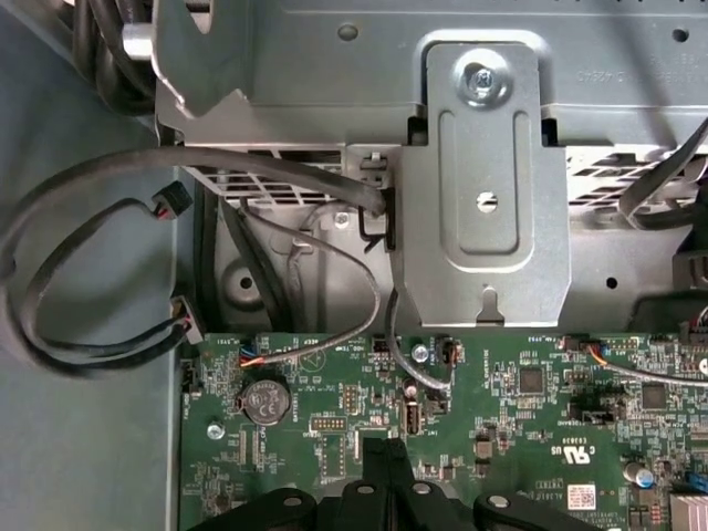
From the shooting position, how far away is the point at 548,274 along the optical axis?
0.408 ft

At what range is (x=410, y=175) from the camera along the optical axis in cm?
12.7

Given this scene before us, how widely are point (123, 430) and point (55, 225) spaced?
0.270 ft

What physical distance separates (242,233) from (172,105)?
96 mm

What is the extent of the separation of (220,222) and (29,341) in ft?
0.427

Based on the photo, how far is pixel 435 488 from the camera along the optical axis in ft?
0.349

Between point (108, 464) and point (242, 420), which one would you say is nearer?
point (108, 464)

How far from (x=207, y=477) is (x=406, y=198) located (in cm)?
16.0

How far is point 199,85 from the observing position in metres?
0.088

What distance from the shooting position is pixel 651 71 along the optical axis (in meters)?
0.128

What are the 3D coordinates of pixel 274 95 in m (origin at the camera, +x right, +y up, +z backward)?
(-0.023, 0.051, -0.127)

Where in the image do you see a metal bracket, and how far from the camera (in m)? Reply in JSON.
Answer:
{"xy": [487, 178], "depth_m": 0.126}

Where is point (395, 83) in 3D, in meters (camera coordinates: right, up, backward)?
(0.012, 0.055, -0.128)

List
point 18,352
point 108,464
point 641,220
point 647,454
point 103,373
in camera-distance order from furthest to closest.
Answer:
1. point 647,454
2. point 641,220
3. point 108,464
4. point 103,373
5. point 18,352

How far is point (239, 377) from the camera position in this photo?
0.203 metres

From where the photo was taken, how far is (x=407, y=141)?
0.129 metres

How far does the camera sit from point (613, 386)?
203 mm

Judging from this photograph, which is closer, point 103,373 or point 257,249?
point 103,373
